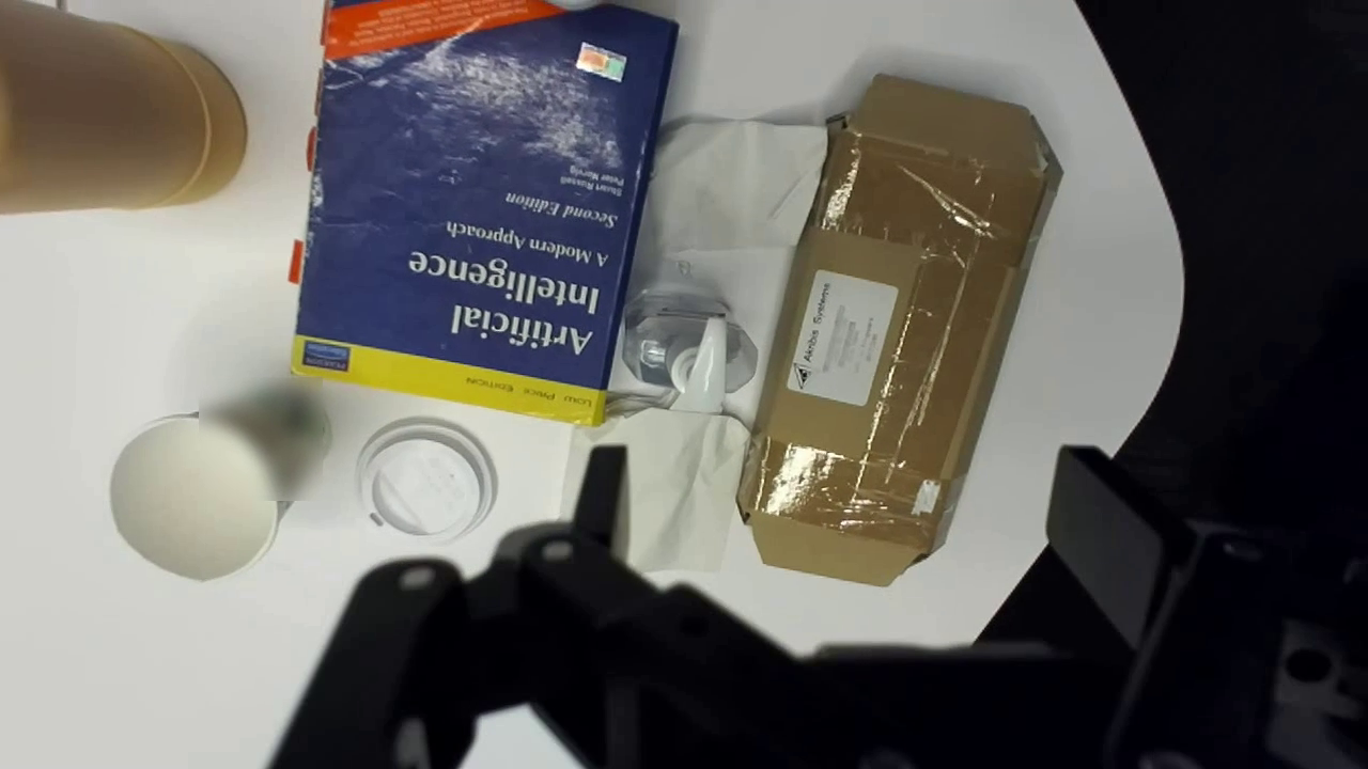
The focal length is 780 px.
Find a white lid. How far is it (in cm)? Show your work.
Position in the image: (425, 480)
Edges: (357, 462), (496, 493)
Span in the image = √((496 − 357)² + (493 − 462)²) = 142 px
Actual span ≈ 9.2 cm
Distance from the camera = focal length × actual span ÷ span in the image = 780 × 9.2 ÷ 142 = 50.5 cm
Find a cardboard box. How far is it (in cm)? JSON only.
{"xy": [899, 331], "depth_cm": 48.4}
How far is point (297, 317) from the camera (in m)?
0.450
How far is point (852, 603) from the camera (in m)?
0.608
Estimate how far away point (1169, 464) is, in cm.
153.5
